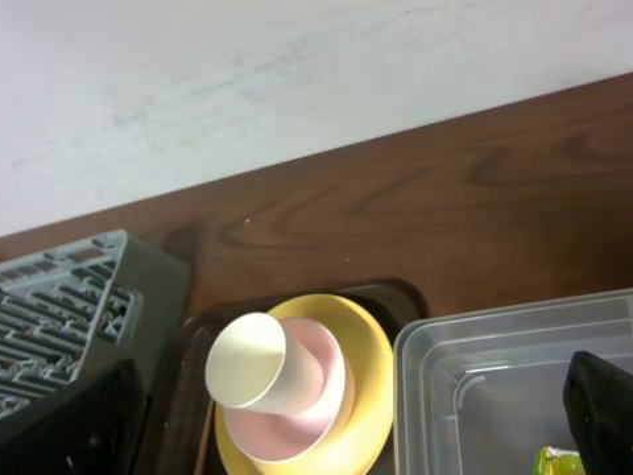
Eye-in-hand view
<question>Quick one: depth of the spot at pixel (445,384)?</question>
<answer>It's about 32.6 centimeters away.</answer>
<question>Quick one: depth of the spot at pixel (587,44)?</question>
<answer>It's about 38.5 centimeters away.</answer>
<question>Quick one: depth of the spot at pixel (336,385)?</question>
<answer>It's about 35.6 centimeters away.</answer>
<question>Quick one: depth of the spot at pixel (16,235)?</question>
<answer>It's about 90.1 centimeters away.</answer>
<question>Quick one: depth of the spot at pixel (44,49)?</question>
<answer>It's about 50.6 centimeters away.</answer>
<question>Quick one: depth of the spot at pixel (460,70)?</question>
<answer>It's about 43.3 centimeters away.</answer>
